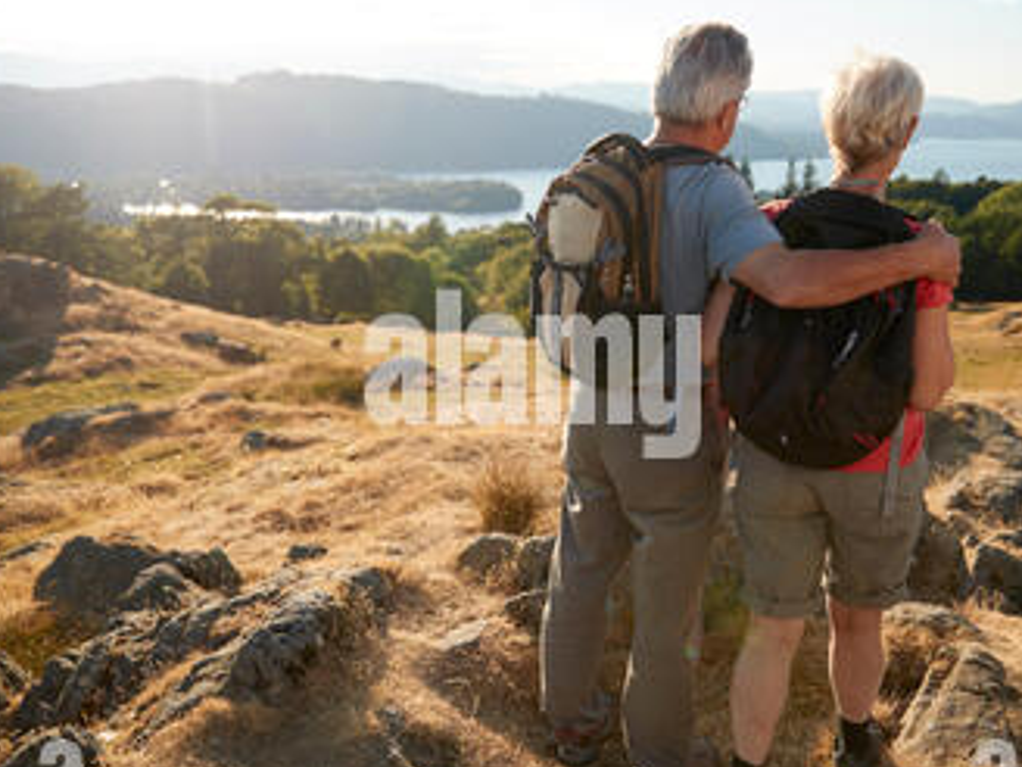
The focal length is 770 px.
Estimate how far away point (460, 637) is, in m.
4.82
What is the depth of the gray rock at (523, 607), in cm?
514.8
